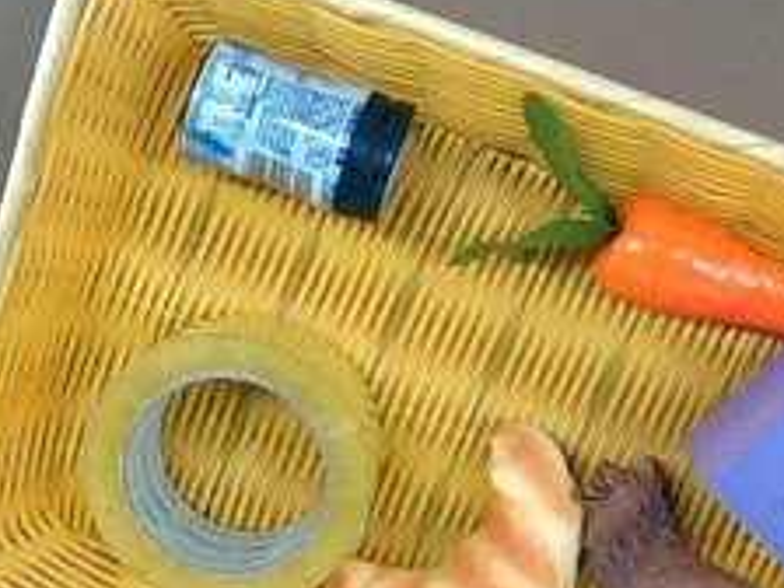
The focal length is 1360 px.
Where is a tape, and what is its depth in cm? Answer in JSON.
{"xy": [208, 565], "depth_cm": 53.0}
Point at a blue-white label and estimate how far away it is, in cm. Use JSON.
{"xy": [271, 120], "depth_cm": 48.9}
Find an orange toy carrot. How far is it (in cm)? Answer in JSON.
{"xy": [673, 260], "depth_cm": 50.8}
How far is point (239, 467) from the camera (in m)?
0.568
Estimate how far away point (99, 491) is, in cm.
52.0
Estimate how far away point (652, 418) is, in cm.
55.5
